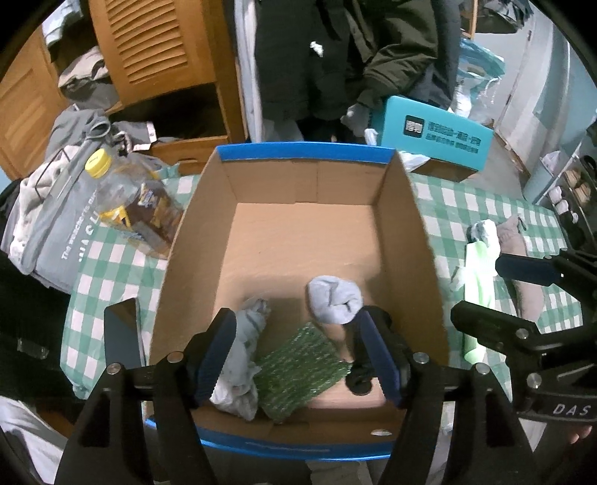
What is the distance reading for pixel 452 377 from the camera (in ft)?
0.202

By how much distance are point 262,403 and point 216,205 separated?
0.233m

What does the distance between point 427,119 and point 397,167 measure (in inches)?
13.04

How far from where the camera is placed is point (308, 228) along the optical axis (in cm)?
31.9

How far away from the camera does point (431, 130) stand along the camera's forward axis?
1.383 ft

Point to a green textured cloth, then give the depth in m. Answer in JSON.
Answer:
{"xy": [299, 369], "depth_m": 0.216}

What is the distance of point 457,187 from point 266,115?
0.453 metres

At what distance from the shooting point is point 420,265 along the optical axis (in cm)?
18.5

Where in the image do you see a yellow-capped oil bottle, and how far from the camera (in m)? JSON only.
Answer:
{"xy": [131, 198], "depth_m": 0.192}

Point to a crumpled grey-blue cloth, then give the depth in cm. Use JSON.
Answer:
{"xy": [243, 358], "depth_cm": 20.4}

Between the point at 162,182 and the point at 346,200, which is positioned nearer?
the point at 162,182

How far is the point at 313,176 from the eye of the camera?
0.946 ft

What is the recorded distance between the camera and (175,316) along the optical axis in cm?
18.3

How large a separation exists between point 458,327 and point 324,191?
0.253 m

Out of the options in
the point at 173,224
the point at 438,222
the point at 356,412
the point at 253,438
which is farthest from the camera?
the point at 438,222

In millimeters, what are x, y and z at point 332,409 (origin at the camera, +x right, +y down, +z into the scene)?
(39, 174, 207)

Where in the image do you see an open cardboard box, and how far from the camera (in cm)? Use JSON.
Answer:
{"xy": [304, 153], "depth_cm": 25.5}

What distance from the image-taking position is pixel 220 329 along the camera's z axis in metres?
0.094

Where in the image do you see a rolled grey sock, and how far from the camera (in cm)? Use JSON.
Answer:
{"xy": [334, 300], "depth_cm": 22.5}

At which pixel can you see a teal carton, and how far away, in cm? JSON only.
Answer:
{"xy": [433, 138], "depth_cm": 43.5}

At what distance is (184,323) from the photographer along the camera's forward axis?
19.8 cm

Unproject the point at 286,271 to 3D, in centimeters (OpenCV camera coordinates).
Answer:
(-1.4, 2.5, 29.0)

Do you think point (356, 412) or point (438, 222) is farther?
point (438, 222)
